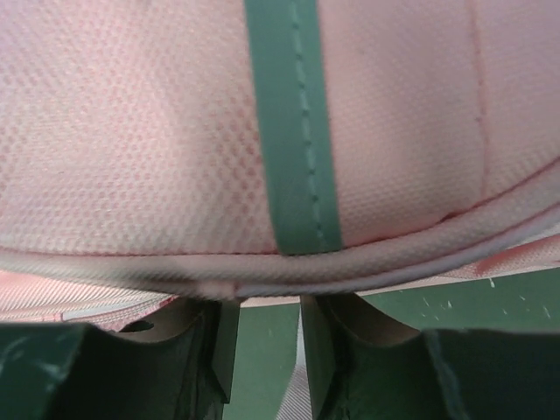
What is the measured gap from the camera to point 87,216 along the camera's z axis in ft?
0.23

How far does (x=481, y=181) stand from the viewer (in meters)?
0.07

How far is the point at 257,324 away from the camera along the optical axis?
0.19m

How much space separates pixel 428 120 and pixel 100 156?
0.216 ft

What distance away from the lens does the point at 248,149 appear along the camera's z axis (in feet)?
0.21

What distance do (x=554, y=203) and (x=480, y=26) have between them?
3.8 centimetres

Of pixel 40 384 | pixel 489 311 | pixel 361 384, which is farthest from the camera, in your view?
pixel 489 311

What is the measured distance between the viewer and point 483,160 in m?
0.07

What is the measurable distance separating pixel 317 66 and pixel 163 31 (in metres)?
0.03

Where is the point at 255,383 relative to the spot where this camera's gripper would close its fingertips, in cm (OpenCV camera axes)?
(-1.1, 8.0, 5.1)

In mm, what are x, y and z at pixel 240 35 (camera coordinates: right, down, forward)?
(-7, -33, 63)

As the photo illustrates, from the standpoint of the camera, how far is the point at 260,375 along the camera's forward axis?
0.20 metres

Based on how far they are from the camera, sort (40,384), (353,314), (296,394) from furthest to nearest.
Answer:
(296,394)
(353,314)
(40,384)

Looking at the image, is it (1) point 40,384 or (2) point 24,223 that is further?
(2) point 24,223

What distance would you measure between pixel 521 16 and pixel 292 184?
0.181 ft

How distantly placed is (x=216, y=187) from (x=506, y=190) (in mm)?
60

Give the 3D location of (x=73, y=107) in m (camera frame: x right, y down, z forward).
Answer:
(-0.041, -0.021, 0.068)

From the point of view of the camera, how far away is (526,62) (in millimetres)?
68

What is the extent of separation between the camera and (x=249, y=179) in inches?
2.60

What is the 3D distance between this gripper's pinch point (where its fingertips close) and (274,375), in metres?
0.08

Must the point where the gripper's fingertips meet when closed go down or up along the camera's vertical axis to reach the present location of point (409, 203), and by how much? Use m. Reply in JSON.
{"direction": "up", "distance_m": 0.022}

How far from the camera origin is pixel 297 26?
0.206 feet

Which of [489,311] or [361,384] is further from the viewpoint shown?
[489,311]

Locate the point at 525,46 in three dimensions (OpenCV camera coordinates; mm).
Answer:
(48, -33, 67)

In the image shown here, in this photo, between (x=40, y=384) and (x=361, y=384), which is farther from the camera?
(x=361, y=384)

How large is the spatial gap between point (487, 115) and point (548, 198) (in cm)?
2.1

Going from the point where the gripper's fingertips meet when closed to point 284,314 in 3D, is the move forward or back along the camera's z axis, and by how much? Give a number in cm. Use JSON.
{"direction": "forward", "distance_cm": 3.1}
